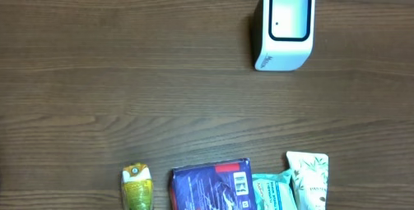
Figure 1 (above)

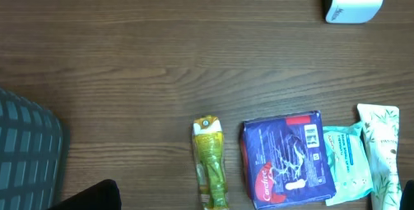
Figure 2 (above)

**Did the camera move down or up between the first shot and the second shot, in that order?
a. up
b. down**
b

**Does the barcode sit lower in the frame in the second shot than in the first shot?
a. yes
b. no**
b

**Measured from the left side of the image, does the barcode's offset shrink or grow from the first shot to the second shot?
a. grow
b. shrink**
a

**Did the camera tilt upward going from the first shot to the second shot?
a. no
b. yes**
a

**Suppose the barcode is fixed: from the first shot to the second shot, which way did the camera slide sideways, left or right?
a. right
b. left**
b

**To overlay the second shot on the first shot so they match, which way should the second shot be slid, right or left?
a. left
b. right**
a

